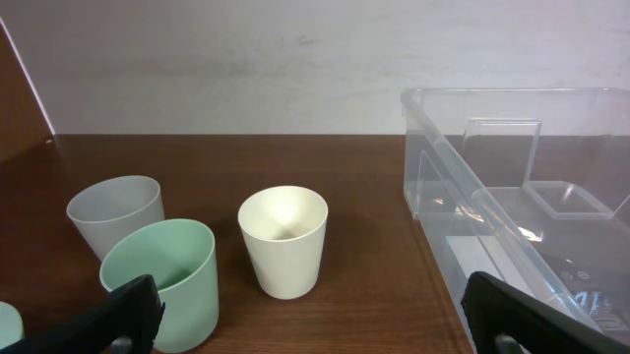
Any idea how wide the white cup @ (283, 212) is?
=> roughly 6 cm
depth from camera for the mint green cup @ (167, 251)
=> The camera is 27 cm from the mint green cup @ (167, 251).
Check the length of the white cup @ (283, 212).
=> About 10 cm, I think.
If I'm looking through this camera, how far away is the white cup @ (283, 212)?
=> The camera is 31 cm from the white cup @ (283, 212).
